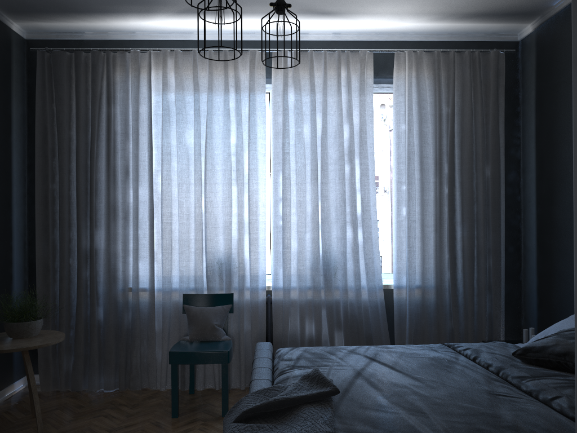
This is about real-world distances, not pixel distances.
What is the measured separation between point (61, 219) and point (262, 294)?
1742 mm

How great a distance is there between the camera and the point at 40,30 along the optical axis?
4225mm

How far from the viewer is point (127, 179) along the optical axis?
410cm

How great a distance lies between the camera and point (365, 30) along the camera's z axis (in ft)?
14.0

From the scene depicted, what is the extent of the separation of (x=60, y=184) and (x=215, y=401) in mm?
2128

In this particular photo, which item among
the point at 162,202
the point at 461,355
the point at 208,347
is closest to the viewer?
the point at 461,355

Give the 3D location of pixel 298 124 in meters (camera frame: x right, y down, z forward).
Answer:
(0.08, -0.81, 4.08)

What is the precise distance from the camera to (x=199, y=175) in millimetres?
4058

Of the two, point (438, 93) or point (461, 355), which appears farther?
point (438, 93)

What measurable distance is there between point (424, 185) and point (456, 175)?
29cm

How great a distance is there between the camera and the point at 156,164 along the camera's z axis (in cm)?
408

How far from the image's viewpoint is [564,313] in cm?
378

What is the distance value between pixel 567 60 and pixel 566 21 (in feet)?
0.98

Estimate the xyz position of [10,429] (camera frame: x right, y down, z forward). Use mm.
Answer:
(-1838, 1357, 3303)

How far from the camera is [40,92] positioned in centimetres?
405

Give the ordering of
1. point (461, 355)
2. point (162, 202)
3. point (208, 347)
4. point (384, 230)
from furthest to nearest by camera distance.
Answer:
1. point (384, 230)
2. point (162, 202)
3. point (208, 347)
4. point (461, 355)

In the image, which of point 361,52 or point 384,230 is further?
point 384,230

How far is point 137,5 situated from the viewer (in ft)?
12.3

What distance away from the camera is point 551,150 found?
393 centimetres

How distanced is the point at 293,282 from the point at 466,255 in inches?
57.0

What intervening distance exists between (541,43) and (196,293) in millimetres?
3460

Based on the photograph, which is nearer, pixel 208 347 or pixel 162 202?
pixel 208 347

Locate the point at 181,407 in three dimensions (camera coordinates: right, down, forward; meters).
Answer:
(-0.79, 1.35, 3.69)
